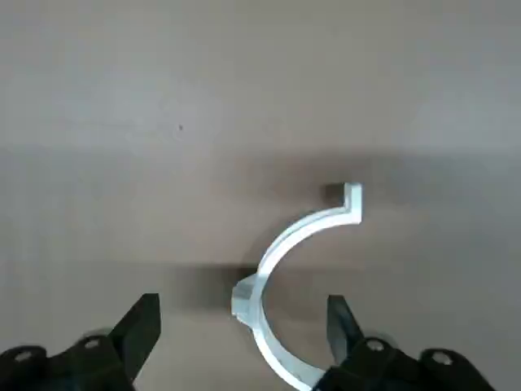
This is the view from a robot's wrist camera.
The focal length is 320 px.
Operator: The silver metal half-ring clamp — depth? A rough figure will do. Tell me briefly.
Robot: I'd estimate 0.19 meters.
